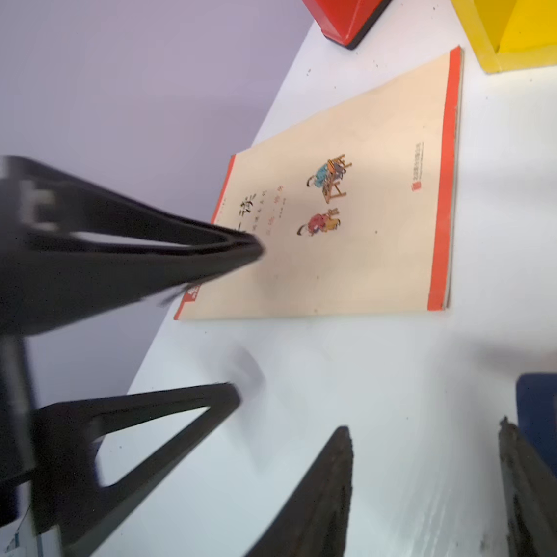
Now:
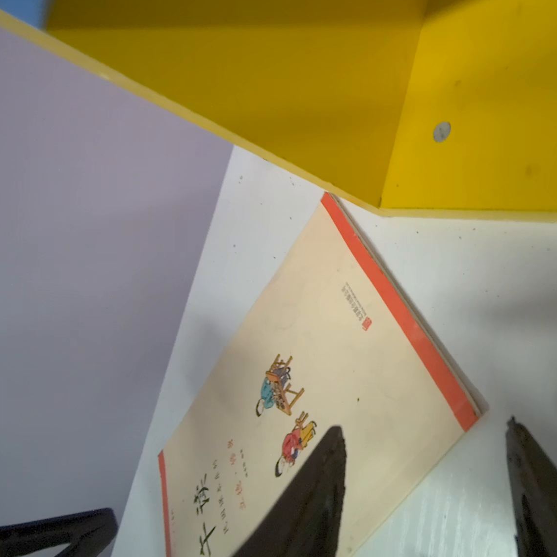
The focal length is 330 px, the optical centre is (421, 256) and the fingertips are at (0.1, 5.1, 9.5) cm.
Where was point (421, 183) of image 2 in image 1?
[548, 26]
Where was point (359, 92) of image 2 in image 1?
out of view
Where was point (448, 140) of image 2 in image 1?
out of view
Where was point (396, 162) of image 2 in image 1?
[519, 14]
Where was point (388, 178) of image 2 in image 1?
[508, 29]
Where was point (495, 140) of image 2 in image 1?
out of view
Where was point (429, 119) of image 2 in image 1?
out of view
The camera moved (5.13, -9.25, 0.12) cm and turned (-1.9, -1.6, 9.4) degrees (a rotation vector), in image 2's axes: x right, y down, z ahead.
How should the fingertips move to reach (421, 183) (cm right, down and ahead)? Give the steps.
Same point in image 1: (548, 26)
Lens distortion: small
Without the rotation = (548, 26) rotated by (1.9, 1.6, -9.4) degrees = (520, -12)
Disparity in y = -12 − 183 = -195 px
Pixels from centre = -12 − 256 = -268 px
Depth = (focal length × move down − pixels from centre × move ahead) / disparity = (330 × (-9.25) − (-268) × 0.12) / (-195) = (-3052.5 − (-32.16)) / (-195) = -3020.34 / (-195) = 15.5 cm
Right of the camera ≈ 0.0 cm
Down from the camera ≈ -3.2 cm
Offset = (right, down, depth) − fingertips = (0.0, -3.2, 15.5) − (0.1, 5.1, 9.5) = (-0.1, -8.3, 6.0) cm
If I closed now, would that point be between the fingertips? no
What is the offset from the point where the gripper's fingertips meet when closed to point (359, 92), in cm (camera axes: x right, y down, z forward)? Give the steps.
Same point in image 1: out of view, so can't triangulate
Depth ≈ 16.1 cm
Right of the camera ≈ -3.0 cm
Down from the camera ≈ -7.4 cm
Offset = (right, down, depth) − fingertips = (-3.0, -7.4, 16.1) − (0.1, 5.1, 9.5) = (-3.1, -12.5, 6.6) cm
If I closed now, would that point be between the fingertips? no
